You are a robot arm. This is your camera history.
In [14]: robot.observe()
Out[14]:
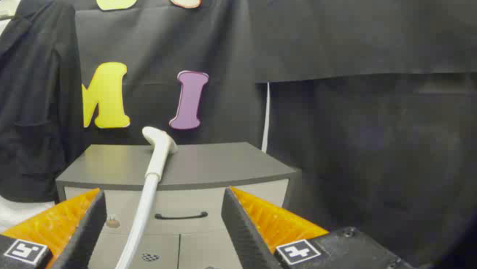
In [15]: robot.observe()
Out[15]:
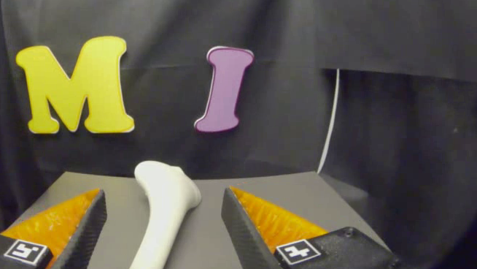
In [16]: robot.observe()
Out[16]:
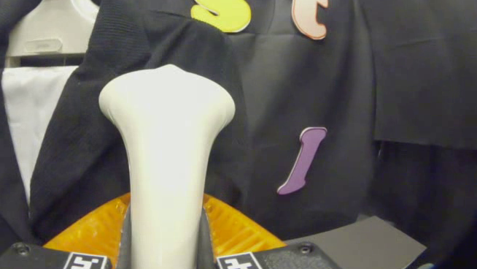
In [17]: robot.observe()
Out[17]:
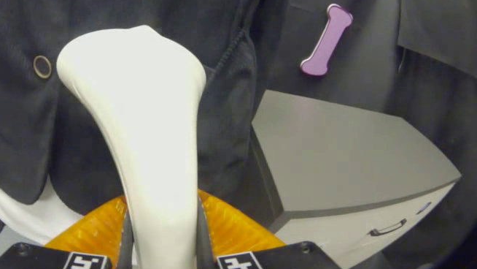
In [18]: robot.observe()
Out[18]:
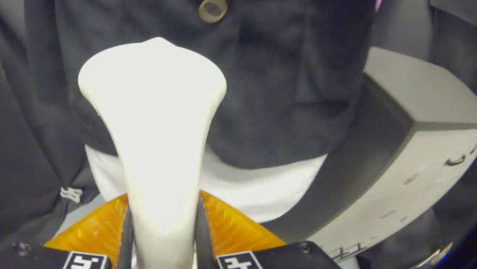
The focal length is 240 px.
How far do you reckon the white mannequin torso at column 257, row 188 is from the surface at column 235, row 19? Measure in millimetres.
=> 251 mm
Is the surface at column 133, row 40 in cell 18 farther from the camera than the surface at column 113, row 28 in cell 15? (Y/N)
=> N
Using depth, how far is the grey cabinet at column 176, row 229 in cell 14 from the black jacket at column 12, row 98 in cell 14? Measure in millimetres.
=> 529 mm
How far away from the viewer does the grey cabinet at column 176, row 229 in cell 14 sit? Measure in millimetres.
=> 509 mm
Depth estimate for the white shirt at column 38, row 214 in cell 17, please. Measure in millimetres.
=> 222 mm
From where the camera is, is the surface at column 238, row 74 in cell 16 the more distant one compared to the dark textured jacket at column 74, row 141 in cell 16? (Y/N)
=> Y
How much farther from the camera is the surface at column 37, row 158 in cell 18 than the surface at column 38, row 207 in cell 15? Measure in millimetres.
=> 571 mm
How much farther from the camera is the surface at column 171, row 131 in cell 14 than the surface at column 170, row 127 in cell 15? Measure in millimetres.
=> 354 mm
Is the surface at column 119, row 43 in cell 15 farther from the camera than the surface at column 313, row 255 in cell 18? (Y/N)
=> Y
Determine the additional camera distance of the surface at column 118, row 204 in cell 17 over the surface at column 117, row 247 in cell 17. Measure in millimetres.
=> 35 mm
